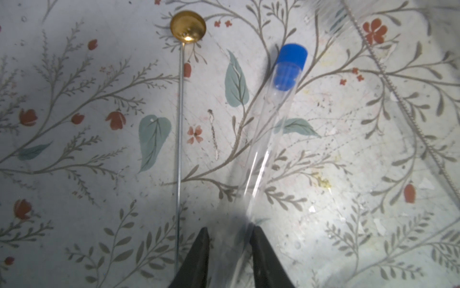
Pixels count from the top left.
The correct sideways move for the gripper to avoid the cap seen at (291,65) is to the left.
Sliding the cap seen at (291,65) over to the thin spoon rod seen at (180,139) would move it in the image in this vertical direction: down.
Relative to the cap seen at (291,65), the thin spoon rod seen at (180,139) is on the left in the image.
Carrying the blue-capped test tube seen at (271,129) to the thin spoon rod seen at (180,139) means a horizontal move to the left in the frame.
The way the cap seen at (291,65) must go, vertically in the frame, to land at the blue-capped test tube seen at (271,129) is down.
